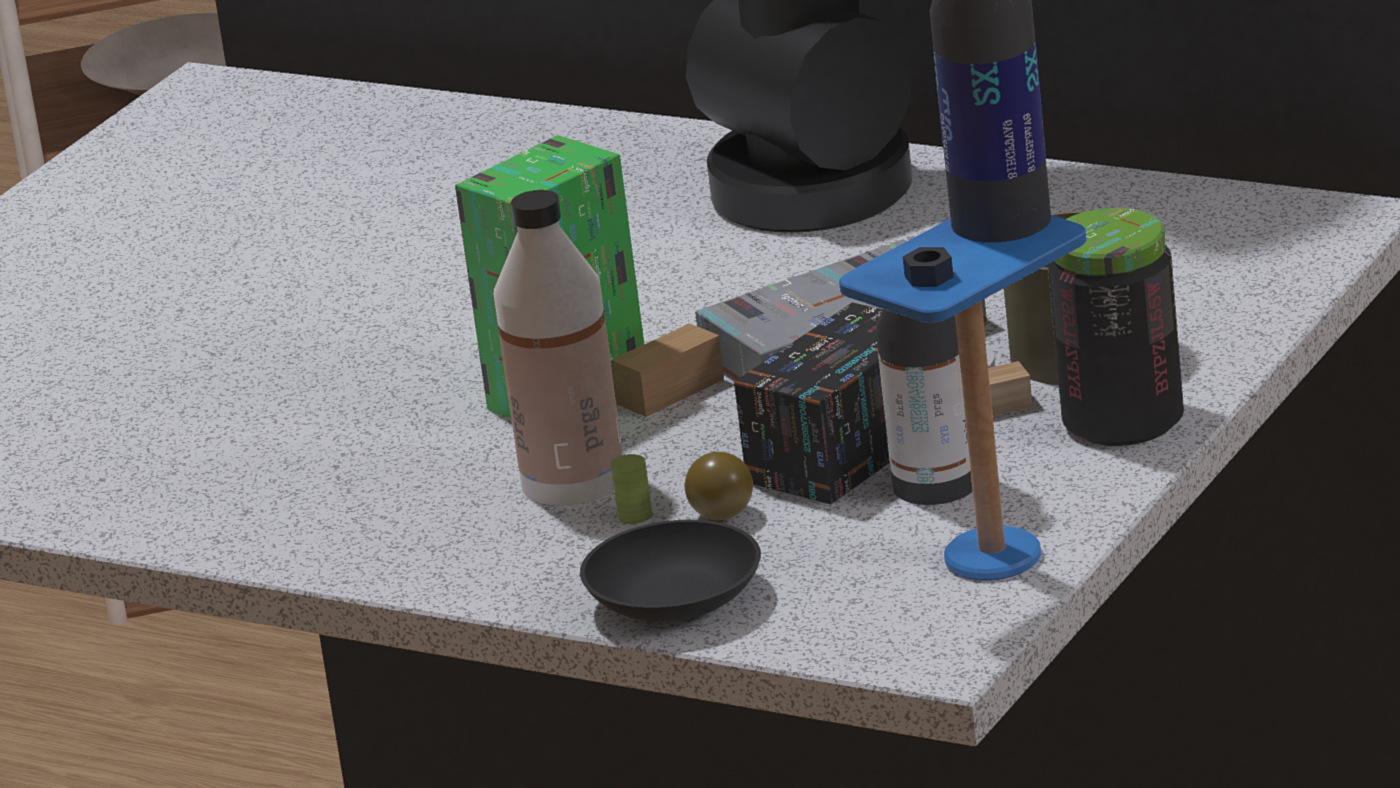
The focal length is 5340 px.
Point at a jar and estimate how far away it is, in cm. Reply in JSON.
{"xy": [1117, 330], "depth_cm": 330.7}
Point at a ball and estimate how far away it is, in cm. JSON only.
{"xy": [718, 485], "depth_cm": 329.3}
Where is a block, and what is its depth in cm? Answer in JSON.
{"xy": [1009, 388], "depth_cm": 340.2}
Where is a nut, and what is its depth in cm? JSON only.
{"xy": [928, 266], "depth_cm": 310.3}
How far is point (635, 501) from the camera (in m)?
3.322
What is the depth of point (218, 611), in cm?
333.9
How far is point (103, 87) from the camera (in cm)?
522.9
